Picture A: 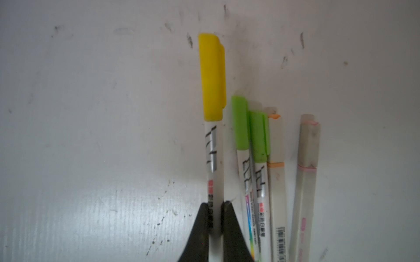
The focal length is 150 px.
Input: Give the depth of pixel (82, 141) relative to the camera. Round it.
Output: 11 centimeters.
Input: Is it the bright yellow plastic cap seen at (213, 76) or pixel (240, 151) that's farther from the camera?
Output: Pixel (240, 151).
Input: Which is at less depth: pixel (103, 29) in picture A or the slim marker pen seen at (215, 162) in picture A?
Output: The slim marker pen seen at (215, 162) in picture A.
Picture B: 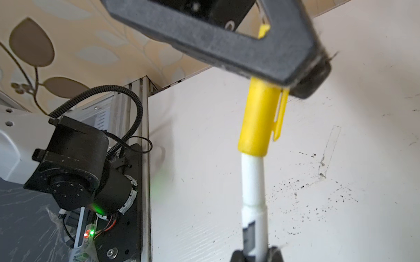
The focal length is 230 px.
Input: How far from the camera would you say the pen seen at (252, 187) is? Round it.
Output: 9 centimeters.
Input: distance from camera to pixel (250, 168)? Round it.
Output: 8 centimeters.
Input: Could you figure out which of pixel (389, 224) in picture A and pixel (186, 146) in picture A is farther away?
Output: Pixel (389, 224) in picture A.
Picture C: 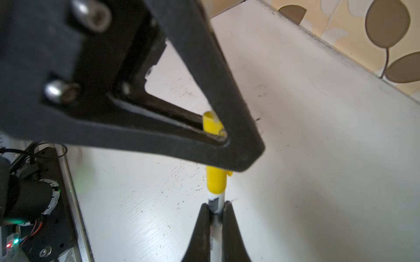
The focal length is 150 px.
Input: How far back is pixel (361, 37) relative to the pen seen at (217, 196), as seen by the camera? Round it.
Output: 30 centimeters.
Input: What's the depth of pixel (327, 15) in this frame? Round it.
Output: 42 centimeters.
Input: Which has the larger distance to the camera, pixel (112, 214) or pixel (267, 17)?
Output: Pixel (267, 17).
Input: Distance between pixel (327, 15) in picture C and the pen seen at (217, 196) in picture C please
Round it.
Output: 58 centimeters.
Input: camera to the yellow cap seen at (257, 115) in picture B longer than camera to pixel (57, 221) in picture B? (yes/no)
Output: No.
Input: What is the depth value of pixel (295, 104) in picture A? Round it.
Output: 13 centimeters.
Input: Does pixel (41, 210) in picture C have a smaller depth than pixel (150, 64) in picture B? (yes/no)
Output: Yes.
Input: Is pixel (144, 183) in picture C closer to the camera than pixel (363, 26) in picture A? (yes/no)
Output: No.
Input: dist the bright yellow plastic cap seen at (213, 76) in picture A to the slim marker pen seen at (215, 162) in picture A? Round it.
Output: 4 centimeters.
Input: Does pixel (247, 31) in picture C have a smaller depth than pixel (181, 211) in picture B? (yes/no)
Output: No.
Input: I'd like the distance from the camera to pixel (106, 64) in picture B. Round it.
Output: 61 centimeters.
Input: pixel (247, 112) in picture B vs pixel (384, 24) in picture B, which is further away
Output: Pixel (384, 24) in picture B.
